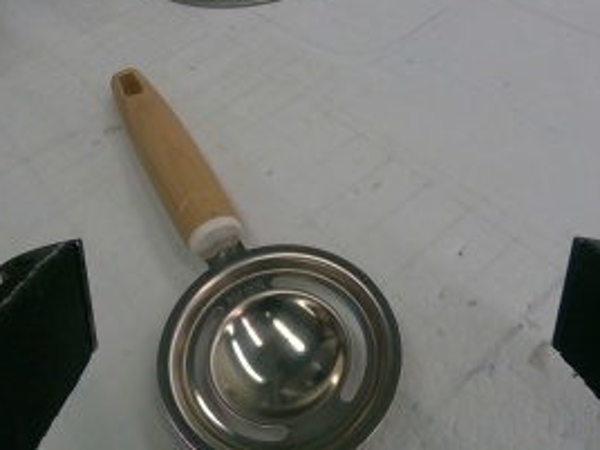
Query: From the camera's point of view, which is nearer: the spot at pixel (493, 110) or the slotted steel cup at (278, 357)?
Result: the slotted steel cup at (278, 357)
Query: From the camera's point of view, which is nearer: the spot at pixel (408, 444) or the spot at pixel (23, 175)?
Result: the spot at pixel (408, 444)
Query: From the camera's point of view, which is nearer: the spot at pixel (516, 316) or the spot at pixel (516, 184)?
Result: the spot at pixel (516, 316)
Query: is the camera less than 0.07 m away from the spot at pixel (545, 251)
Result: no
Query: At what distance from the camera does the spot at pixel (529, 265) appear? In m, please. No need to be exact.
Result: 0.17 m
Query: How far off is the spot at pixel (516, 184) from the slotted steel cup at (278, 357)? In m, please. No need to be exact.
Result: 0.12 m
